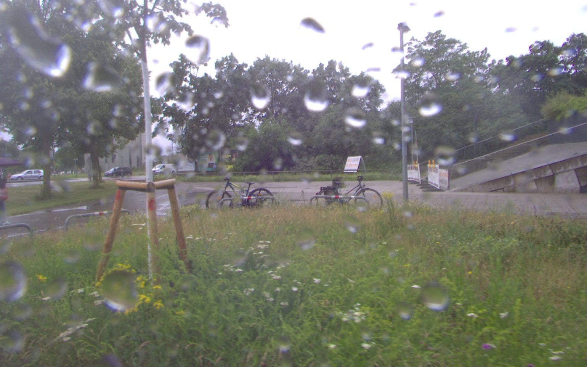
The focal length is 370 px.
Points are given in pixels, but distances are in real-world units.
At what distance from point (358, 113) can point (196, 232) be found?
39.9 meters

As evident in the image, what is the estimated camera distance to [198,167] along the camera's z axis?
51310 mm

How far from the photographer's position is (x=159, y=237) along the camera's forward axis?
617cm

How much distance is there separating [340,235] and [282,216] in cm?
216

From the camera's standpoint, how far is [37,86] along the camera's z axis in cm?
1421

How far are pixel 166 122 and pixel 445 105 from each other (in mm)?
32861

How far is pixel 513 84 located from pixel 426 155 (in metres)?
10.5

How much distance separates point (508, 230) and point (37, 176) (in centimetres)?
5632

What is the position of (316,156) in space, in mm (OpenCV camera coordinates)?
(2590, -3026, 43626)

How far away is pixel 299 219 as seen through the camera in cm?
713

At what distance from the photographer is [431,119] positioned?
131ft

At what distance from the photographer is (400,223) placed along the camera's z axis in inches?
231

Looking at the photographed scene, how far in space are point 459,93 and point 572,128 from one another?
78.9 ft

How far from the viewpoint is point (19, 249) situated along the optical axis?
576 centimetres

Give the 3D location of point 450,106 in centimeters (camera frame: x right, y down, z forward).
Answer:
(1629, -771, 3936)

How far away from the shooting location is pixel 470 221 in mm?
6779

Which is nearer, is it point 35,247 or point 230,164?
point 35,247

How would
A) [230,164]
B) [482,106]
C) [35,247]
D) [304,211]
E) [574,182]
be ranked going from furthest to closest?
[230,164], [482,106], [574,182], [304,211], [35,247]

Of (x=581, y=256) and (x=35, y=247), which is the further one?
(x=35, y=247)

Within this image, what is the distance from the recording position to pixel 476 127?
124ft

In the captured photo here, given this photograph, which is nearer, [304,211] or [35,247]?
[35,247]

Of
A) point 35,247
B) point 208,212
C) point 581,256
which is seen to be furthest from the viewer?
point 208,212

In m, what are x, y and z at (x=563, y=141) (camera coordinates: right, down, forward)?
(9.82, -1.48, 14.01)
